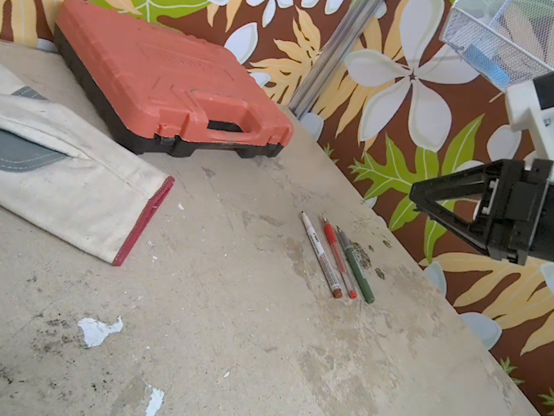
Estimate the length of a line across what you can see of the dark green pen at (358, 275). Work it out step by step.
Physical span ≈ 11.4 cm
Edge pixels: (339, 228), (370, 303)
Apparent span = √((370 − 339)² + (303 − 228)²) = 81 px
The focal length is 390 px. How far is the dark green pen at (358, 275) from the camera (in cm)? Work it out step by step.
Depth = focal length × physical span / apparent span = 390 × 11.4 / 81 = 54.9 cm
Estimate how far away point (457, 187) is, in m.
0.342
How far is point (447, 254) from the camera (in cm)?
71.0
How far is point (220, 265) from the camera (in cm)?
38.0
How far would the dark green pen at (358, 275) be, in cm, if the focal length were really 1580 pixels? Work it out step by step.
Depth = focal length × physical span / apparent span = 1580 × 11.4 / 81 = 222.4 cm
